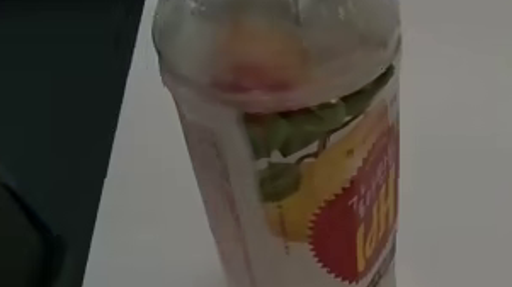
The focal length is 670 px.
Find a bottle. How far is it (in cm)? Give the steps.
Pixel: (279, 51)
Edge pixels: (160, 65), (397, 65)
Size in the image = 397 - 160 = 237 px
Physical size ≈ 6.1 cm
Distance = focal length * physical size / size in the image = 670 * 6.1 / 237 = 17.2 cm
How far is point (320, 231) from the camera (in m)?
0.201
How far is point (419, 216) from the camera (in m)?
0.322
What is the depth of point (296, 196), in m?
0.188
